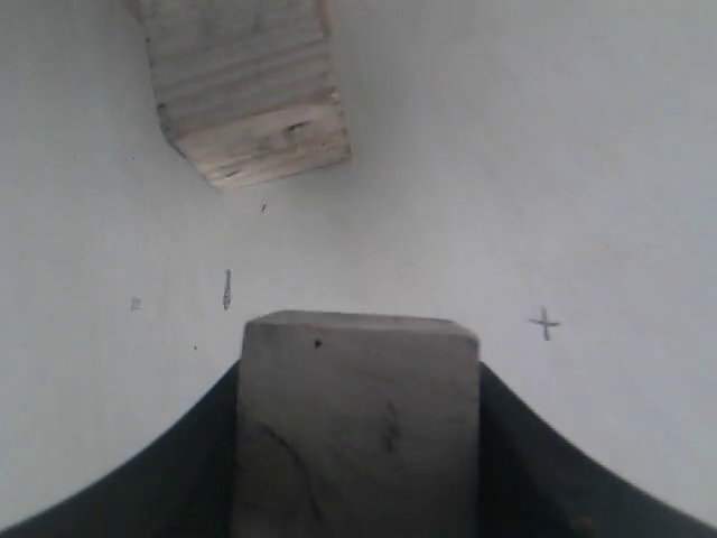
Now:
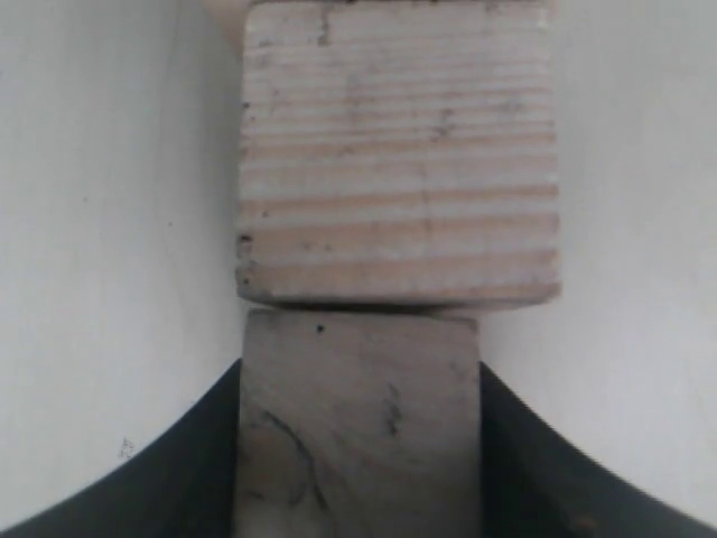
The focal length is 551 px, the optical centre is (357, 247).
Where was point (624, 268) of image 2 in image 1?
[432, 116]
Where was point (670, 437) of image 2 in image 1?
[485, 211]
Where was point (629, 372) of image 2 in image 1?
[450, 178]
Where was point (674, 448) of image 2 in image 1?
[489, 217]
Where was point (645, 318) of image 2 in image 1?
[452, 143]
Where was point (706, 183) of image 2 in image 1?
[471, 51]
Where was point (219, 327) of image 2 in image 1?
[185, 222]
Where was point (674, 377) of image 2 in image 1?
[479, 173]
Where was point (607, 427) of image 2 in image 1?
[444, 215]
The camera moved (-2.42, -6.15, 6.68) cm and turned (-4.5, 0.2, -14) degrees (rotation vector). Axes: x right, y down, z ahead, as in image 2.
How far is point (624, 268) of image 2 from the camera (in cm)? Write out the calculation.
Same point in image 1: (432, 116)
Lens distortion: small
With the camera's turn undone = (432, 116) rotated by (4.5, -0.2, 14) degrees = (467, 92)
Disparity in y = 92 - 268 = -176 px
Pixels from centre = 92 - 247 = -155 px
Depth = (focal length * move down - pixels from centre * move ahead) / disparity = (551 * (-6.15) - (-155) * 6.68) / (-176) = (-3388.65 - (-1035.4)) / (-176) = -2353.25 / (-176) = 13.4 cm
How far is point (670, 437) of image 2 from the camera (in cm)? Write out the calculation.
Same point in image 1: (485, 211)
Lens distortion: small
With the camera's turn undone = (485, 211) rotated by (4.5, -0.2, 14) degrees = (494, 200)
Disparity in y = 200 - 437 = -237 px
Pixels from centre = 200 - 247 = -47 px
Depth = (focal length * move down - pixels from centre * move ahead) / disparity = (551 * (-6.15) - (-47) * 6.68) / (-237) = (-3388.65 - (-313.96)) / (-237) = -3074.69 / (-237) = 13.0 cm
